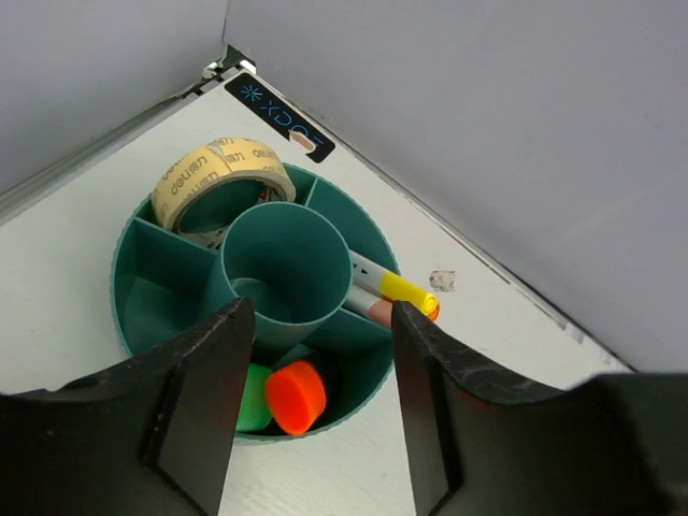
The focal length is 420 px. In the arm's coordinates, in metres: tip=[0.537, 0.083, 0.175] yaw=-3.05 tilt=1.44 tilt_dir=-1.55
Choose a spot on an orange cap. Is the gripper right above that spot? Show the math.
Orange cap: pixel (295, 389)
Going straight down, the gripper lands at: (292, 337)
Offset right in the image ≈ 0.006 m
Offset up in the image ≈ -0.019 m
Image right, in the arm's axes = (cos(yaw), sin(yaw)) = (cos(-3.05), sin(-3.05)) = (-0.996, -0.091)
Image up, in the arm's axes = (-sin(yaw), cos(yaw)) = (0.091, -0.996)
Move = offset right · image right + offset up · image up = 0.006 · (-0.996, -0.091) + (-0.019) · (0.091, -0.996) = (-0.008, 0.018) m
Target = tip + move = (0.537, 0.083) + (-0.008, 0.018) = (0.529, 0.101) m
Length of the move = √((-0.008)² + 0.018²) = 0.01970 m
Lined up (within 0.02 m)? 0.01970 < 0.02, so yes
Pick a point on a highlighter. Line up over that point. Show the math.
Highlighter: pixel (371, 276)
Going straight down, the gripper lands at: (292, 337)
Offset right in the image ≈ 0.046 m
Offset up in the image ≈ 0.046 m
Image right, in the arm's axes = (cos(yaw), sin(yaw)) = (cos(-3.05), sin(-3.05)) = (-0.996, -0.091)
Image up, in the arm's axes = (-sin(yaw), cos(yaw)) = (0.091, -0.996)
Move = offset right · image right + offset up · image up = 0.046 · (-0.996, -0.091) + 0.046 · (0.091, -0.996) = (-0.042, -0.050) m
Target = tip + move = (0.537, 0.083) + (-0.042, -0.050) = (0.495, 0.033) m
Length of the move = √((-0.042)² + (-0.050)²) = 0.065 m
Lined up to begin with (within 0.02 m)? 0.065 ≥ 0.02, so no
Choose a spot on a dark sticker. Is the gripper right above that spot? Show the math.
Dark sticker: pixel (244, 88)
Going straight down, the gripper lands at: (292, 337)
Offset right in the image ≈ -0.025 m
Offset up in the image ≈ 0.271 m
Image right, in the arm's axes = (cos(yaw), sin(yaw)) = (cos(-3.05), sin(-3.05)) = (-0.996, -0.091)
Image up, in the arm's axes = (-sin(yaw), cos(yaw)) = (0.091, -0.996)
Move = offset right · image right + offset up · image up = -0.025 · (-0.996, -0.091) + 0.271 · (0.091, -0.996) = (0.050, -0.268) m
Target = tip + move = (0.537, 0.083) + (0.050, -0.268) = (0.587, -0.185) m
Length of the move = √(0.050² + (-0.268)²) = 0.273 m
Lined up (within 0.02 m)? 0.273 ≥ 0.02, so no
